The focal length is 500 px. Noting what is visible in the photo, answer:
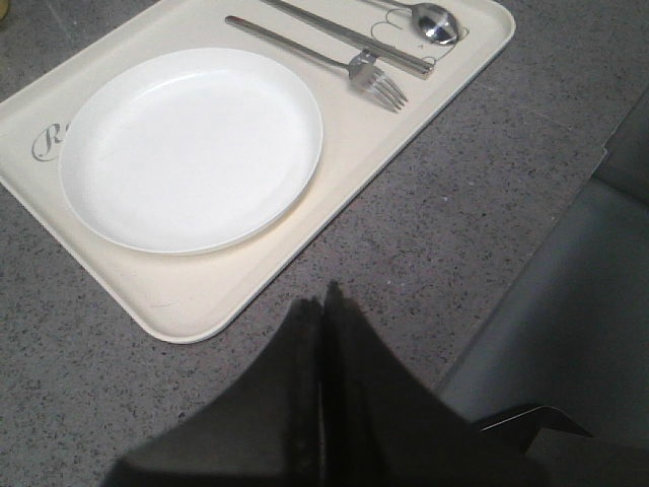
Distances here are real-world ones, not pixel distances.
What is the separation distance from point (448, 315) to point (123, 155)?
0.838 feet

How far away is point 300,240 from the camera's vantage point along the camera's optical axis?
323 mm

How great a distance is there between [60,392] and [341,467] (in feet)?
0.868

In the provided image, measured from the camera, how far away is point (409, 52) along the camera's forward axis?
41.5 cm

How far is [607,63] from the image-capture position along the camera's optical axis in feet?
1.308

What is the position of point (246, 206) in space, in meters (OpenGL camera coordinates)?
(-0.053, 0.010, -0.339)

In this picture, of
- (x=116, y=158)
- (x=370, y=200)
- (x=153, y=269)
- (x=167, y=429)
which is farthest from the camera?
(x=116, y=158)

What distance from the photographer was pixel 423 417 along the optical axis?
70 millimetres

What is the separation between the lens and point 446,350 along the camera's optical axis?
28.6cm

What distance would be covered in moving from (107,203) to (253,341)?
144mm

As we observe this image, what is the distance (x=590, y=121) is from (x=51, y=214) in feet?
1.279

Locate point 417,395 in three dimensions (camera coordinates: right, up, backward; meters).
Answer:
(0.014, -0.027, -0.077)

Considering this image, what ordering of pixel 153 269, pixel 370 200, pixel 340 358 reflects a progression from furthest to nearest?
pixel 370 200 → pixel 153 269 → pixel 340 358

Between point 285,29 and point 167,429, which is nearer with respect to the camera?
point 167,429

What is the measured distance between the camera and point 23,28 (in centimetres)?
46.1

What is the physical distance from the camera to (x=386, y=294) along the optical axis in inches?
12.02

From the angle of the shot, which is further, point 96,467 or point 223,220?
point 223,220

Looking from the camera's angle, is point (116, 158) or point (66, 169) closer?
point (66, 169)

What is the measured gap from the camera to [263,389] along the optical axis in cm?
7.8

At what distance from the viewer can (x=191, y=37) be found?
438 millimetres

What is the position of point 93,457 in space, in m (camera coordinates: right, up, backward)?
(-0.123, -0.125, -0.266)

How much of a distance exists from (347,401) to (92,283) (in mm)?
284

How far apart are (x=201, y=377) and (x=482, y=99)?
0.929 feet
